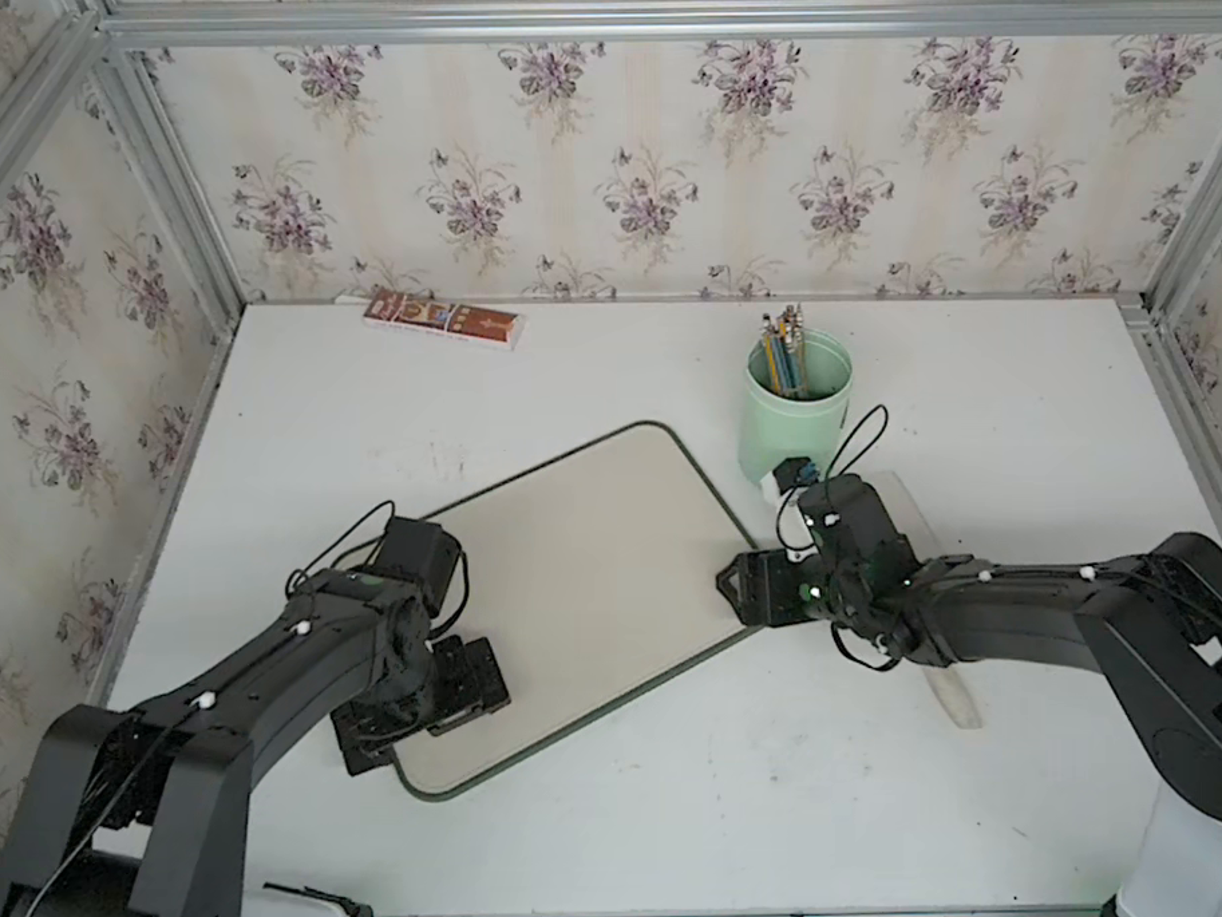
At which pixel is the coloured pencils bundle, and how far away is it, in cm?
(783, 340), 95.3 cm
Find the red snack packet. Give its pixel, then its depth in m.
(463, 321), 1.200 m
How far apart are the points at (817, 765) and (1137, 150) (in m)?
0.769
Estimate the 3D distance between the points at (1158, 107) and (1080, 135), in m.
0.082
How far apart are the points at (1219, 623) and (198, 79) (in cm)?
106.0
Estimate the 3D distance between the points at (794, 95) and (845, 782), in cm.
70.2
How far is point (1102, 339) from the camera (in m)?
1.211
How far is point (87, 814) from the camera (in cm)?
43.7
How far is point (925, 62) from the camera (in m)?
1.046
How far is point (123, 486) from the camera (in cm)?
103.3
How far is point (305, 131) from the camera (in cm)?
109.0
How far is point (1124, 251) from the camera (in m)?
1.231
